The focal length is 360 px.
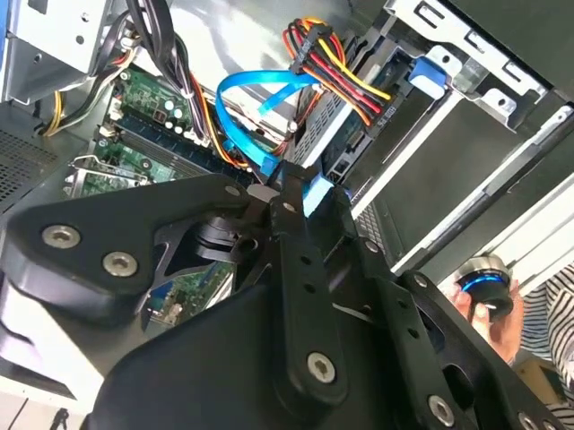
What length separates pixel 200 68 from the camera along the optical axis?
314 mm

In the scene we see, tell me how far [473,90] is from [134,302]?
171mm

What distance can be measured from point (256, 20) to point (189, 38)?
0.193ft

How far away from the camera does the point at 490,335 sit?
0.44 meters

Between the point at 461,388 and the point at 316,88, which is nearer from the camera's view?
the point at 461,388

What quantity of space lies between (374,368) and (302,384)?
1.02 inches

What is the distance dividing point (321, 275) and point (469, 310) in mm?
391

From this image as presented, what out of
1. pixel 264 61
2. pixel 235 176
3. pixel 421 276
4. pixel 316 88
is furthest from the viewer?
pixel 235 176

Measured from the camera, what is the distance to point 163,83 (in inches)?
12.19

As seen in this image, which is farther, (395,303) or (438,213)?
(438,213)

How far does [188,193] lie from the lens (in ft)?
0.32

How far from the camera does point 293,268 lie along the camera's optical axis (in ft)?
0.28

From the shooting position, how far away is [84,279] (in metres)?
0.06

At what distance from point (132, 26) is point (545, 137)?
272 mm

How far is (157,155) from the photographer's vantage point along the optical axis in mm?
330

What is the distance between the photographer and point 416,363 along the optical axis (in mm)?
74

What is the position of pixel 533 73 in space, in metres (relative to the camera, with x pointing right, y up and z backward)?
(0.105, 0.059, -0.149)

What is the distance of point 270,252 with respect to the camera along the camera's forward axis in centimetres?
9.5

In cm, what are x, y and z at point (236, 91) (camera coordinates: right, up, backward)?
(-4.4, 11.0, -32.1)

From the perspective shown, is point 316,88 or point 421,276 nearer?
point 421,276

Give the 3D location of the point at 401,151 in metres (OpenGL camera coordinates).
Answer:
(0.061, 0.032, -0.187)

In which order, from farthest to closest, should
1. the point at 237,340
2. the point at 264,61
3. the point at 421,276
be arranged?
1. the point at 264,61
2. the point at 421,276
3. the point at 237,340
